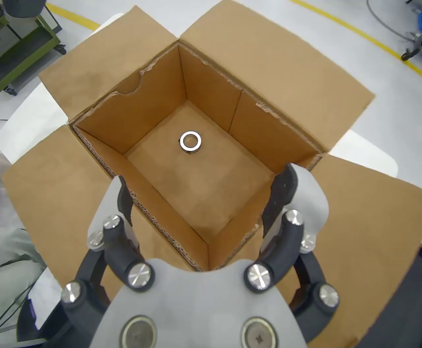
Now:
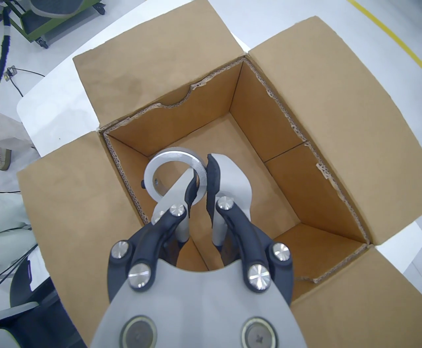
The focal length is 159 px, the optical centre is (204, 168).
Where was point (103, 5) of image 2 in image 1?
[63, 46]
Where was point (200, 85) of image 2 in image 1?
[147, 70]
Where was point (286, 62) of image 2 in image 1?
[211, 36]
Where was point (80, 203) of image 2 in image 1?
[61, 180]
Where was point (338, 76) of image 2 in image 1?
[253, 35]
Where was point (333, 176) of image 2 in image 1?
[271, 108]
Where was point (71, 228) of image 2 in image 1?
[56, 202]
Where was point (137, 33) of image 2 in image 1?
[89, 42]
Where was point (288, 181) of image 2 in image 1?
[249, 138]
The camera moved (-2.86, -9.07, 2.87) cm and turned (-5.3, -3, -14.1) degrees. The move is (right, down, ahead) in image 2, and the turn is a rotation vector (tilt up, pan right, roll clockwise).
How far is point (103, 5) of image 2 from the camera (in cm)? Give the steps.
Match in image 1: (63, 46)
Lens distortion: too large to triangulate
Depth: about 106.1 cm
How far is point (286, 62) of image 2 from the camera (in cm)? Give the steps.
Match in image 1: (211, 36)
Lens distortion: too large to triangulate
Depth: about 20.1 cm
